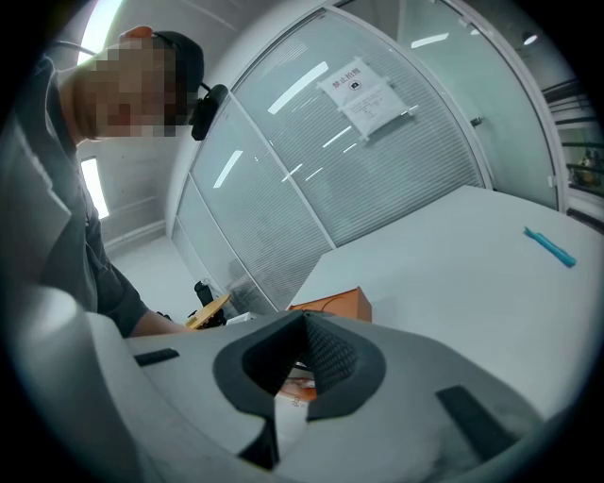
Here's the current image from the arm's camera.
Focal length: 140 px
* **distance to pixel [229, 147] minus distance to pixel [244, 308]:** -1002 mm
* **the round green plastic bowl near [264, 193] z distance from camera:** Not in frame
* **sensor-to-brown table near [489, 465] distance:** Not visible
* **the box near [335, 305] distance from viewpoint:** 339 mm
